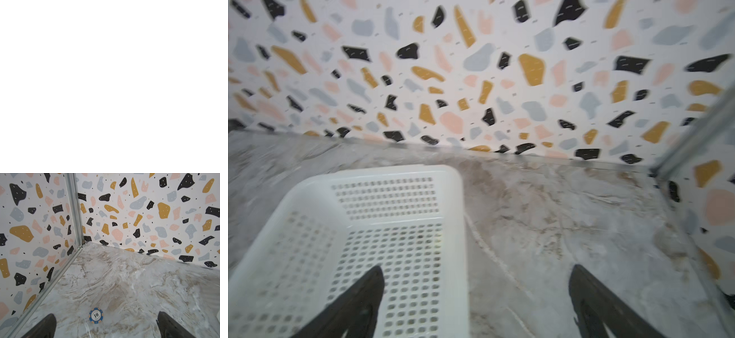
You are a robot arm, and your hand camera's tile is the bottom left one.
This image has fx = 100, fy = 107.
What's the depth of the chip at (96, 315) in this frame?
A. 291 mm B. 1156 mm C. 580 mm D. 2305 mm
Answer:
A
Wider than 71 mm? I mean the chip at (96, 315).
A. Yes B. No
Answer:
B
